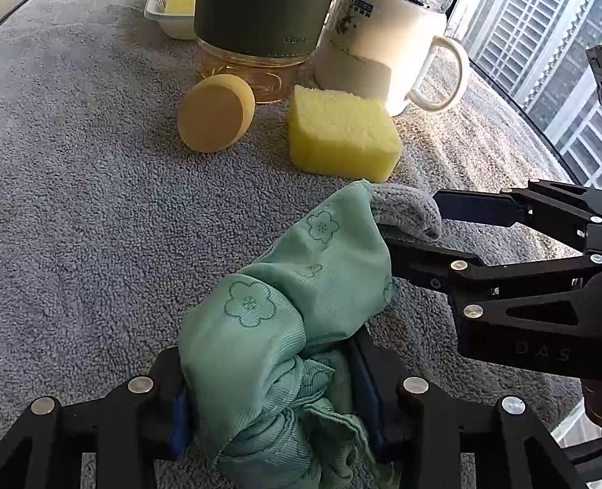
Please tell me the depth of the spot at (175, 392) as seen from the camera. I need it in inches.
Answer:
3.0 inches
What distance is the spot at (155, 87) from the camera at (inches)?
Answer:
8.1 inches
How much further away from here is the spot at (408, 169) than the spot at (274, 410) (inches)?
Answer:
5.3 inches
